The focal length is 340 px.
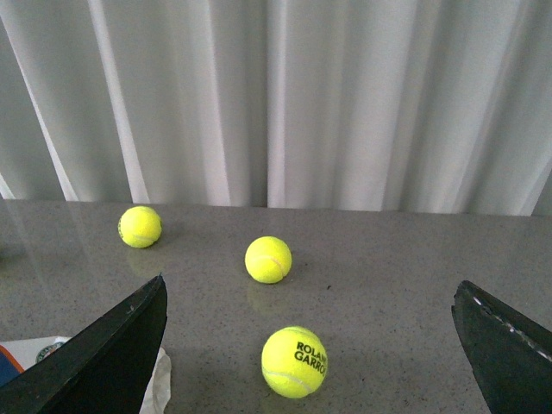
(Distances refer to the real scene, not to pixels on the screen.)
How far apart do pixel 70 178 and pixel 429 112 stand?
0.707 m

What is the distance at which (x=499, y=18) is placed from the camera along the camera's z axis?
509 mm

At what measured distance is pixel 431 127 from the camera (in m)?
0.648

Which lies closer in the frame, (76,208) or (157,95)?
(157,95)

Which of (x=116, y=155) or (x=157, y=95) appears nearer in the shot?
(x=157, y=95)

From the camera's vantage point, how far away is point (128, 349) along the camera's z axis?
0.080 meters

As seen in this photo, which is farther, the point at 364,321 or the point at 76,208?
the point at 76,208

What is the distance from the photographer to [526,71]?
57.7 cm

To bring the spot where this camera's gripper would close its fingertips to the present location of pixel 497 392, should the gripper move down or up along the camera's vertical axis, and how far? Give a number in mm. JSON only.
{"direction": "down", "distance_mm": 21}

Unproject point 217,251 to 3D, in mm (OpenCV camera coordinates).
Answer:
(-98, 67, 577)

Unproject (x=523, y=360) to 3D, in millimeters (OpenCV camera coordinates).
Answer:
(54, 32, 74)

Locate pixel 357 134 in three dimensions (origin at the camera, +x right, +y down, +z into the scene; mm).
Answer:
(150, -143, 636)

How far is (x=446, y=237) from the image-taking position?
2.053 feet

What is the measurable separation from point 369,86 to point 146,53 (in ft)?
1.253

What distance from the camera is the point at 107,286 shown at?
0.498m

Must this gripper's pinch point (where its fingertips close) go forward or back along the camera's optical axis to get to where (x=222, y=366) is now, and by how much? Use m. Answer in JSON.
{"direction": "forward", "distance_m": 0.287}

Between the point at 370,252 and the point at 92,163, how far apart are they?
57.0 centimetres

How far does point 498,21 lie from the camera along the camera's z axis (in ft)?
1.679

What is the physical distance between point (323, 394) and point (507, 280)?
35.8cm

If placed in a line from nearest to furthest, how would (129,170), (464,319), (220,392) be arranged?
(464,319) < (220,392) < (129,170)

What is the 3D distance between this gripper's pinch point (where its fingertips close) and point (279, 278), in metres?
0.396

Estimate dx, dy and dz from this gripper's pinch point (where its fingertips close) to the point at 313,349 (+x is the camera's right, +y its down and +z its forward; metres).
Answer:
(0.029, 0.115, 0.239)

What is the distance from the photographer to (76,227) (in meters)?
0.633

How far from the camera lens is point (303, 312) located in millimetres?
461

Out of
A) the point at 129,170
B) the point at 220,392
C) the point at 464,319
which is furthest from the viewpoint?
the point at 129,170

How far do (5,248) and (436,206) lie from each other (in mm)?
805

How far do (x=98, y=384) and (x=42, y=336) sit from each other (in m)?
0.447
